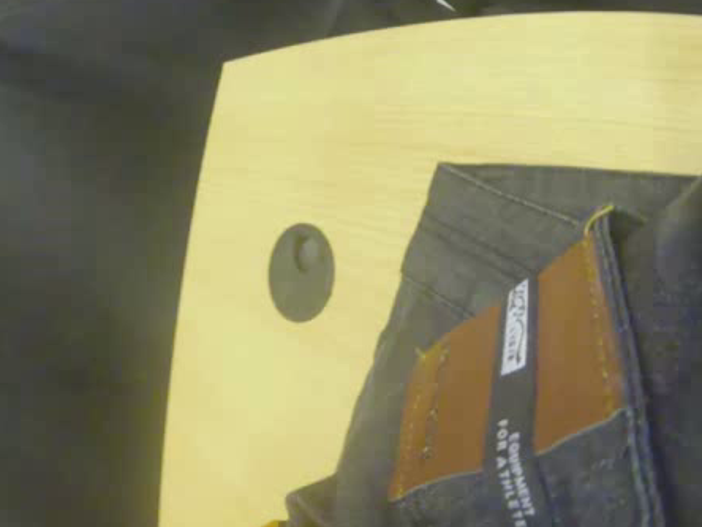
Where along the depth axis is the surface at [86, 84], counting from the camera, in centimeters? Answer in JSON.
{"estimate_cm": 37.4}
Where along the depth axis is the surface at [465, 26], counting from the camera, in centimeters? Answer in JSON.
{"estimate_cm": 20.0}
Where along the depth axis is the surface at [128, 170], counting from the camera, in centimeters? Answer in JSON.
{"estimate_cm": 42.5}
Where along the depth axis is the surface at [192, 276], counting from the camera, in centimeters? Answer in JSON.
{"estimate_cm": 36.8}
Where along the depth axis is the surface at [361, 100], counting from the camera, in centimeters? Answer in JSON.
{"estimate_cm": 24.6}
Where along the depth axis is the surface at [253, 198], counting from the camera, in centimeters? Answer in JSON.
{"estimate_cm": 31.1}
